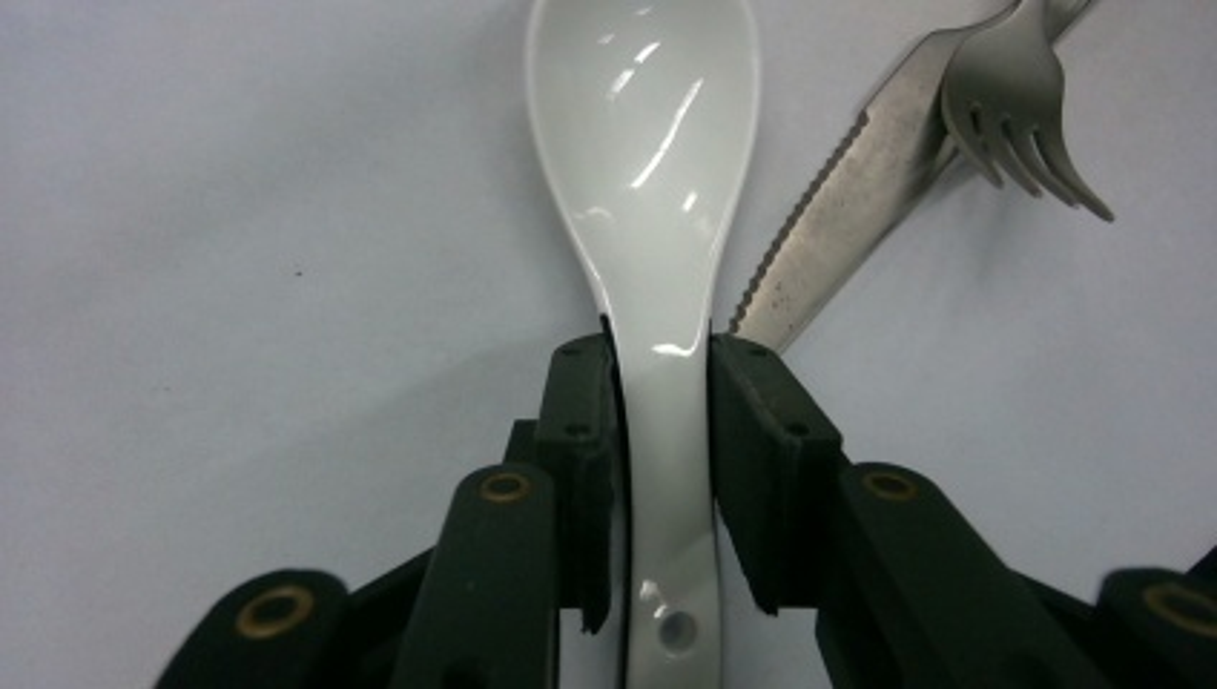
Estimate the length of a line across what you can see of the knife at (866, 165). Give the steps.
Physical size ≈ 1.9 cm
Opposite edges: (840, 146), (915, 202)
Size in pixels = √((915 - 840)² + (202 - 146)²) = 94 px
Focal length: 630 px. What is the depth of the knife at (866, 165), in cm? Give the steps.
Depth = focal length × physical size / size in pixels = 630 × 1.9 / 94 = 12.7 cm
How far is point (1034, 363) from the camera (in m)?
0.121
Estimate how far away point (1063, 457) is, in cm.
11.8
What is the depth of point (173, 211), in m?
0.112
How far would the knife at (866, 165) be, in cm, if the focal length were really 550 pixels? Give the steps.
Depth = focal length × physical size / size in pixels = 550 × 1.9 / 94 = 11.1 cm
